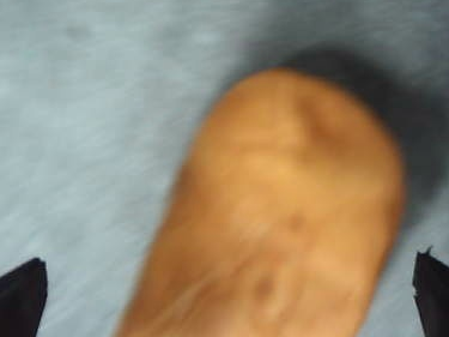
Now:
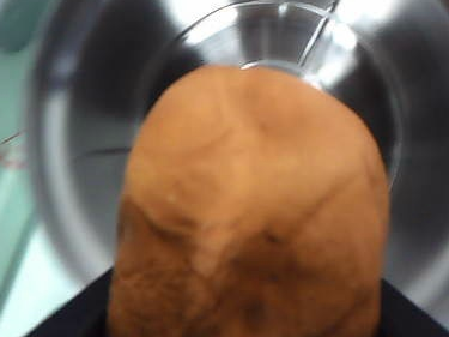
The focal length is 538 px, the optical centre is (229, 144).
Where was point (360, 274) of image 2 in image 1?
moved
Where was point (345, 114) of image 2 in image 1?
moved
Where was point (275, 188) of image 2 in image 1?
moved
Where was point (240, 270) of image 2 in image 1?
moved
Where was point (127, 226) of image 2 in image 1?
on the gripper
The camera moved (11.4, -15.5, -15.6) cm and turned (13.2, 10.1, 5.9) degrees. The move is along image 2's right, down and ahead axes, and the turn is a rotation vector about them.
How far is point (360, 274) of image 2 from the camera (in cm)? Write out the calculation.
In image 1: it moved, so can't triangulate
Depth by eye ≈ 8.8 cm
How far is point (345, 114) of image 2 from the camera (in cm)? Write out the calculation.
In image 1: it moved, so can't triangulate
Depth by eye ≈ 9.8 cm
